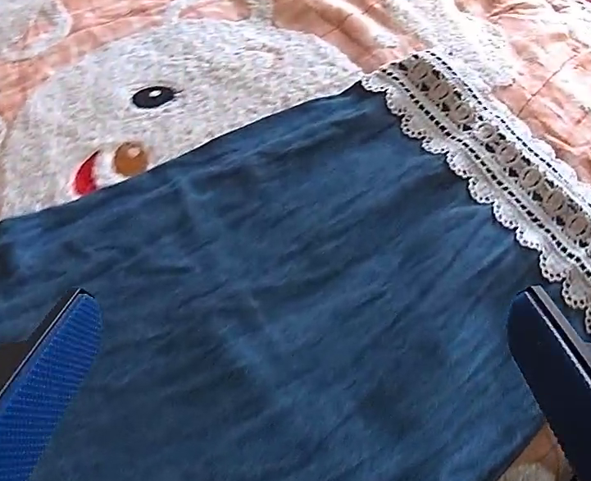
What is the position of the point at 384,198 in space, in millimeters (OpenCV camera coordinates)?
(45, -21, 253)

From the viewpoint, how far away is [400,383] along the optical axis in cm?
21.0

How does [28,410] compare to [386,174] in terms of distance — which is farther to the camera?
[386,174]

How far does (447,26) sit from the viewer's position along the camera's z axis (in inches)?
13.98

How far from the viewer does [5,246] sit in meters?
0.23

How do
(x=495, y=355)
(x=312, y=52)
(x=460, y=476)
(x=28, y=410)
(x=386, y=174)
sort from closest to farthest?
(x=28, y=410) < (x=460, y=476) < (x=495, y=355) < (x=386, y=174) < (x=312, y=52)

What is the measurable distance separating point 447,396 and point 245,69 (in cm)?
25.1

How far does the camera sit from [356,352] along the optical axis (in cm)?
21.7

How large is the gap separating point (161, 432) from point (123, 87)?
244 mm

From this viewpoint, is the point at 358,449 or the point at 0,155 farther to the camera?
the point at 0,155

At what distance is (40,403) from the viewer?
8.3 centimetres

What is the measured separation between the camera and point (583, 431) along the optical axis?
0.07 m

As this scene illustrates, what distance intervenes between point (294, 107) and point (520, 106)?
15.3cm

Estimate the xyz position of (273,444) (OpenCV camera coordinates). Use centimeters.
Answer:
(-0.9, 8.4, 19.5)

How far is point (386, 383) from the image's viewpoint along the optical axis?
21.0 cm

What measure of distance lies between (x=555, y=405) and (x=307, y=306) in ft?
0.49

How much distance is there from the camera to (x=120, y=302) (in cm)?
22.3

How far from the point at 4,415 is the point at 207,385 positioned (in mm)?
139

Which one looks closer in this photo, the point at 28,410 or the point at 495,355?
the point at 28,410

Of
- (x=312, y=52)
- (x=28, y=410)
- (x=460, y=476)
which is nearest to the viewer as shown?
(x=28, y=410)

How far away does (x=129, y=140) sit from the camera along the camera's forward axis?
30.3cm

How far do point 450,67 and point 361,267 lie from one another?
0.14m

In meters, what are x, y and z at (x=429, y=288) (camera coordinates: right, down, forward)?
(0.062, 0.023, 0.229)
